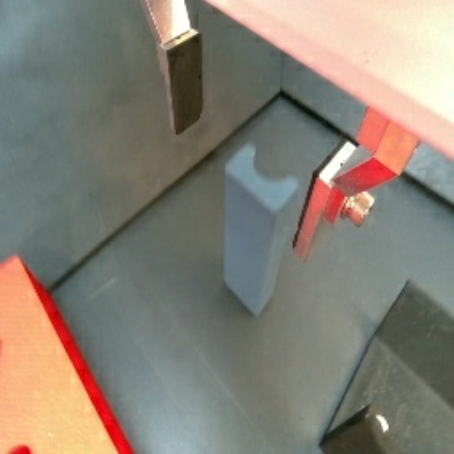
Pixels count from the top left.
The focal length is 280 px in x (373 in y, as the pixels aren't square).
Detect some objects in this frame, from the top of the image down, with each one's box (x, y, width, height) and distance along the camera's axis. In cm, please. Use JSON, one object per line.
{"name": "red plastic block", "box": [356, 108, 32, 45], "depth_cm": 9.2}
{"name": "blue plastic block", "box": [223, 144, 75, 172], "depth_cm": 15.7}
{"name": "red plastic block", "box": [0, 257, 133, 197], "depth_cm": 15.0}

